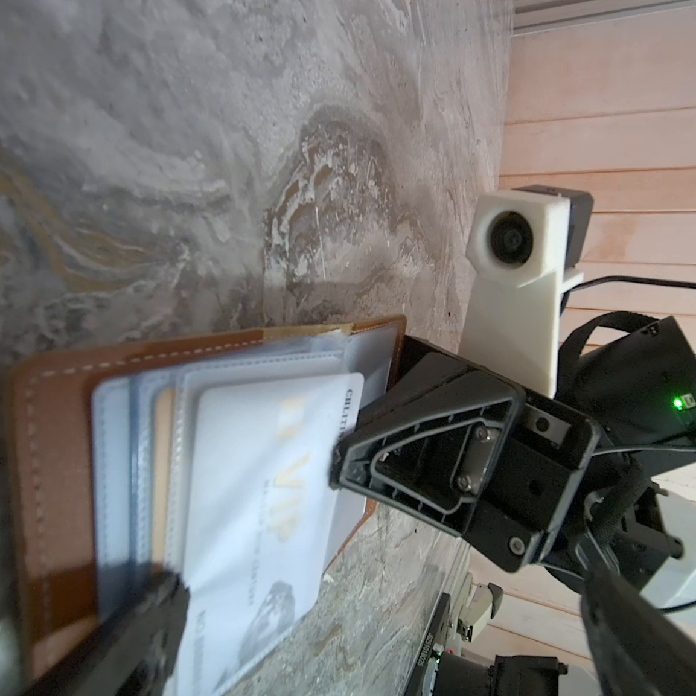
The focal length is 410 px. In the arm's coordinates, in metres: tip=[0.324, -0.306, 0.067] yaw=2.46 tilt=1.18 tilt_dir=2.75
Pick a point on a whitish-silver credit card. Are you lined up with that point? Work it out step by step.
Whitish-silver credit card: at (264, 486)
Going straight down, the gripper lands at: (230, 546)
Offset right in the picture ~ 0.012 m
Offset up in the picture ~ 0.011 m
Picture right, in the arm's axes = (cos(yaw), sin(yaw)) = (cos(2.46), sin(2.46)) = (-0.777, 0.630)
Picture up, in the arm's axes = (-sin(yaw), cos(yaw)) = (-0.630, -0.777)
Move = offset right * picture right + offset up * picture up = 0.012 * (-0.777, 0.630) + 0.011 * (-0.630, -0.777) = (-0.016, -0.001) m
Goal = tip + move = (0.324, -0.306) + (-0.016, -0.001) = (0.308, -0.307) m
Distance to move = sqrt((-0.016)**2 + (-0.001)**2) = 0.016 m
Lined up (within 0.02 m)? 0.016 < 0.02, so yes
